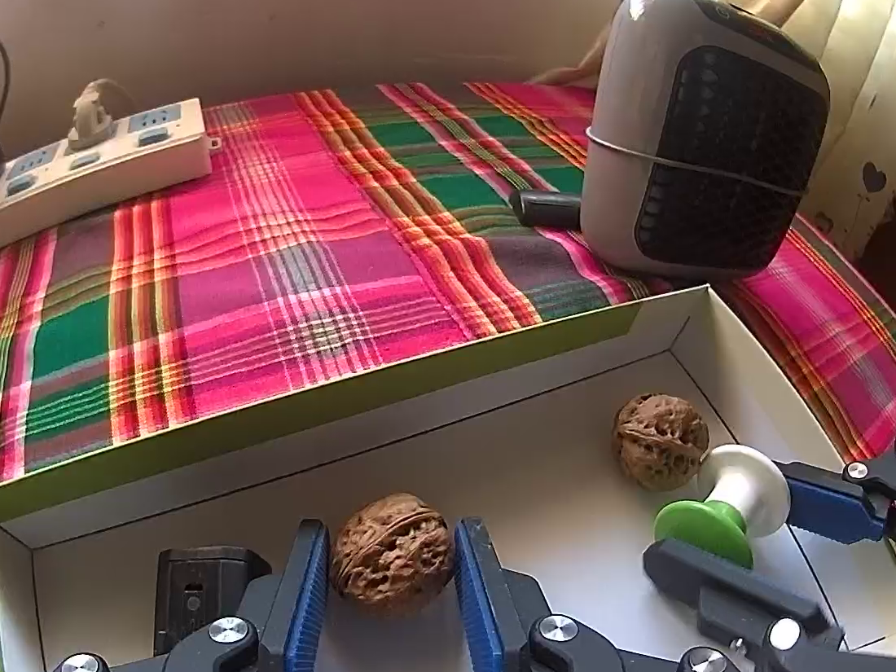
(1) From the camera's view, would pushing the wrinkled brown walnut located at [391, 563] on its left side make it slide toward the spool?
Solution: Yes
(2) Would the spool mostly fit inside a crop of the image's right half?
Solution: Yes
